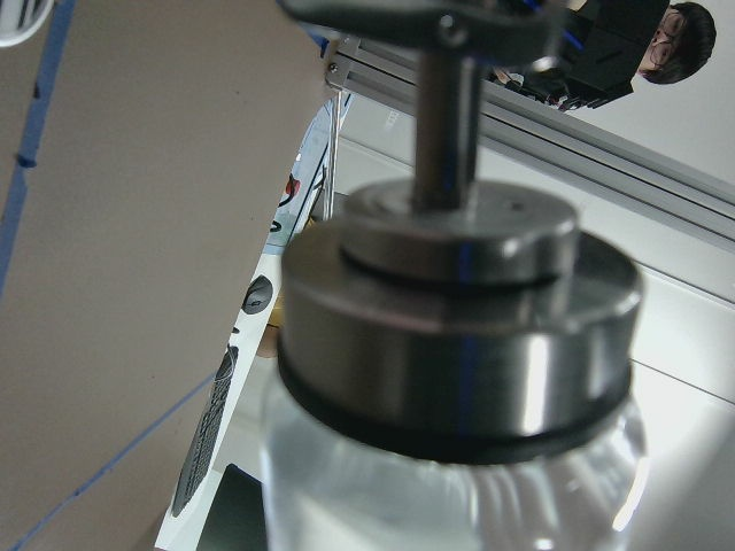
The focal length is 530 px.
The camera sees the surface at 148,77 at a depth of 0.28 metres.
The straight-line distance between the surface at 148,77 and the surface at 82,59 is 0.05 metres.
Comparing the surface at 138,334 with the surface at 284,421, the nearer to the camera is the surface at 284,421.
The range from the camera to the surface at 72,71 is 0.22 metres.
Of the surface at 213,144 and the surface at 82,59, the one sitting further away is the surface at 213,144.
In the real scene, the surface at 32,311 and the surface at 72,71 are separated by 0.12 metres, point to point.
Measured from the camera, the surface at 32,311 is 0.26 metres away.
